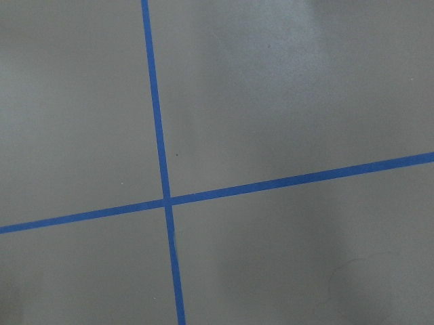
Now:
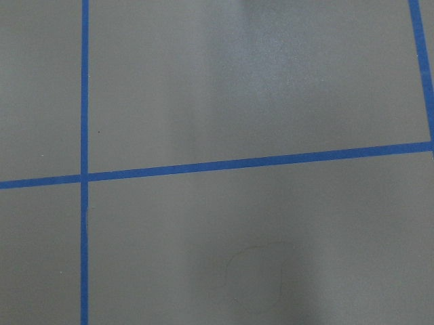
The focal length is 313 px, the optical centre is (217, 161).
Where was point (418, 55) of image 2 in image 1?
out of view
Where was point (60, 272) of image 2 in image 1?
[154, 298]
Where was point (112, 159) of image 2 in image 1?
[194, 181]
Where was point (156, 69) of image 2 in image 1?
[229, 86]
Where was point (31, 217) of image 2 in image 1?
[118, 245]
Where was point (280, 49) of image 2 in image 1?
[359, 53]
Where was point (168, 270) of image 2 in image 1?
[266, 289]
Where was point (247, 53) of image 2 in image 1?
[323, 60]
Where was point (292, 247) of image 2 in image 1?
[398, 257]
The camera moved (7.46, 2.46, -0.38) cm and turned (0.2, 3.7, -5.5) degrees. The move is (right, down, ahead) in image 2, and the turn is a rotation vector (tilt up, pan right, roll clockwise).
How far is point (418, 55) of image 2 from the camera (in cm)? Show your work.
Same point in image 1: out of view, so can't triangulate
Estimated depth ≈ 33.7 cm
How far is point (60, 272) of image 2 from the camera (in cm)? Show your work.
Same point in image 1: (154, 298)
Lens distortion: small
Without the rotation = (154, 298) rotated by (-0.2, -3.7, 5.5) degrees = (119, 294)
Disparity in x = 119 - 60 = 59 px
Pixels from centre = 119 - 217 = -98 px
Depth = (focal length × move right - pixels from centre × move ahead) / disparity = (313 × 7.46 - (-98) × (-0.38)) / 59 = (2334.98 - 37.24) / 59 = 2297.74 / 59 = 38.9 cm
